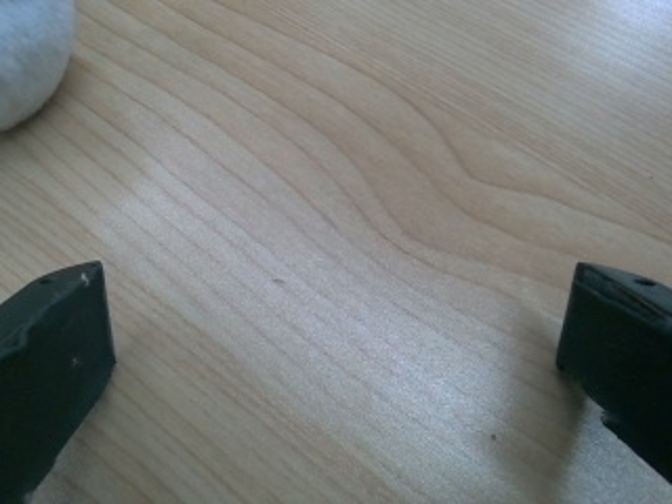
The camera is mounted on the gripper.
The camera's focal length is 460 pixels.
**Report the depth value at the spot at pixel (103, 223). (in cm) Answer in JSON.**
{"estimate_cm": 10.9}

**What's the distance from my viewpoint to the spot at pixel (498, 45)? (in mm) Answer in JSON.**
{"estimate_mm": 146}

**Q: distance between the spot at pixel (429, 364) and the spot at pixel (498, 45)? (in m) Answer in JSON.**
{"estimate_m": 0.104}

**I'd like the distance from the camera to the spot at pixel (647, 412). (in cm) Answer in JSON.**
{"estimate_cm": 7.2}

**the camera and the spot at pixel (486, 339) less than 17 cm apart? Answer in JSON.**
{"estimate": true}

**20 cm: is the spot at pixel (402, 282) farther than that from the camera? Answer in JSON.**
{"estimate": false}

